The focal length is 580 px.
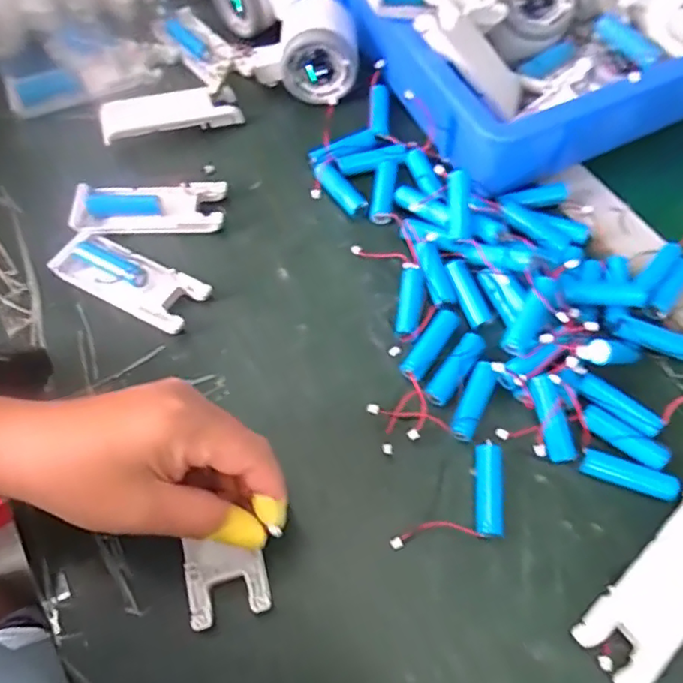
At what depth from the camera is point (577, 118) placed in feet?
1.197

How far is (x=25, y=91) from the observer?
48.5 centimetres

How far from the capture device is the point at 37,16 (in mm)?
509

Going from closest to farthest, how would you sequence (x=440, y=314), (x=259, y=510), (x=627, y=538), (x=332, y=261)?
(x=259, y=510), (x=627, y=538), (x=440, y=314), (x=332, y=261)

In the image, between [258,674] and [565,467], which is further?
[565,467]

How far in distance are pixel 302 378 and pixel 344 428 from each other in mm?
42

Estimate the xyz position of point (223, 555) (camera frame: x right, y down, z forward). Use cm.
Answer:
(-6.3, 11.6, 30.9)

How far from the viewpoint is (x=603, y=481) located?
0.319 meters

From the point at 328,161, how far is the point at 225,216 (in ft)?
0.284

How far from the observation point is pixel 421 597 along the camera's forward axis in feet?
0.975

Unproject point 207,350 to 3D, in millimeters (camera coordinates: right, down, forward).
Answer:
(-84, 6, 371)

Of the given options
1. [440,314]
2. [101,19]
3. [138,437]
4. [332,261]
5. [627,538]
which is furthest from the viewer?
[101,19]

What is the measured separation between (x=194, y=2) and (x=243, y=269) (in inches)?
12.43

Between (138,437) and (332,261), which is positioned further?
(332,261)

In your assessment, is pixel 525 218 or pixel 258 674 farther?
pixel 525 218

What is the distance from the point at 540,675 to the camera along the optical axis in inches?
10.85

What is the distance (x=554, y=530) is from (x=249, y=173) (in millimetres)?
326

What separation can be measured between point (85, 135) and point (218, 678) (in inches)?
15.63

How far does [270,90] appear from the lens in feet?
1.618

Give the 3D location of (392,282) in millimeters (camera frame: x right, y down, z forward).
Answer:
(35, -39, 391)

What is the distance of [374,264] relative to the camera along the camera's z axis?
400 millimetres

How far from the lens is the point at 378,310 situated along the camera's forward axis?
15.13 inches

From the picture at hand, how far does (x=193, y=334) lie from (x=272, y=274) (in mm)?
68
